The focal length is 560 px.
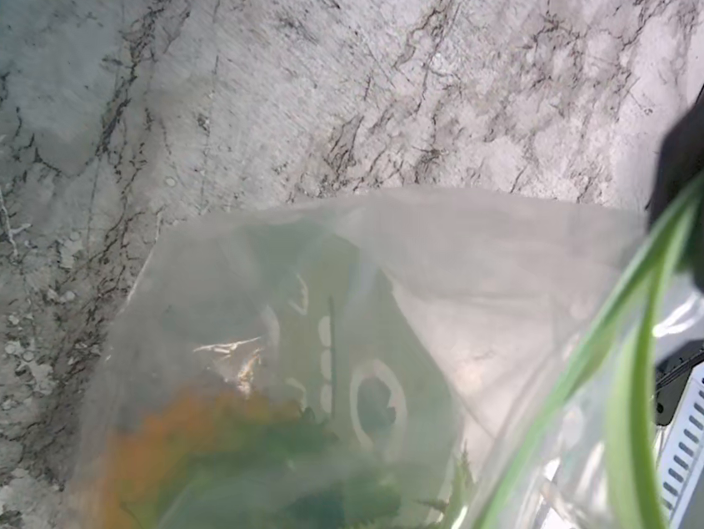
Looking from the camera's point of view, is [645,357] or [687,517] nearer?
[645,357]

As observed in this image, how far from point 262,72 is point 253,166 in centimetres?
5.3

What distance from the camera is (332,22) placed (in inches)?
14.32

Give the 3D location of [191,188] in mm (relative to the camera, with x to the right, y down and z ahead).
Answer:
(-83, -36, 328)

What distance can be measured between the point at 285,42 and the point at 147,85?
3.16 inches

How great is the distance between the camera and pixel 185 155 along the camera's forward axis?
1.081 ft

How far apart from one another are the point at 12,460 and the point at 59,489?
0.024 meters

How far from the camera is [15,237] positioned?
30.3 cm

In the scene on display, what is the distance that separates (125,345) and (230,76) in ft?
0.492

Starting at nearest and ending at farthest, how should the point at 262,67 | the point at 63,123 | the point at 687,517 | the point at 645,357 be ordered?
the point at 645,357 < the point at 63,123 < the point at 262,67 < the point at 687,517

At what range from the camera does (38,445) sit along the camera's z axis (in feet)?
0.956

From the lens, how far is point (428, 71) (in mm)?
378

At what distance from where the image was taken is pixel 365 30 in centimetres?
36.9

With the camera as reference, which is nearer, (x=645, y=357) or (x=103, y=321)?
(x=645, y=357)

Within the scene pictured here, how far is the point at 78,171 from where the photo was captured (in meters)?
0.315

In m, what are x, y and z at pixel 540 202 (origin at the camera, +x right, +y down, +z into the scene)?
(0.136, -0.041, 0.385)

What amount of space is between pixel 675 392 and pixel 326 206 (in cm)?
29.0

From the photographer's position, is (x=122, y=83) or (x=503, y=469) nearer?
(x=503, y=469)

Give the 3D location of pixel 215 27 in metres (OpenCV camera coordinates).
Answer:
(-0.072, -0.122, 0.344)

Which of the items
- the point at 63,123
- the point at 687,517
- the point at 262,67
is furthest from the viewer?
the point at 687,517

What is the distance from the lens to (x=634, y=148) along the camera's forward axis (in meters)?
0.418

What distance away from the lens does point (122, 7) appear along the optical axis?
0.332m

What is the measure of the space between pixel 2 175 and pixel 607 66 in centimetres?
39.6
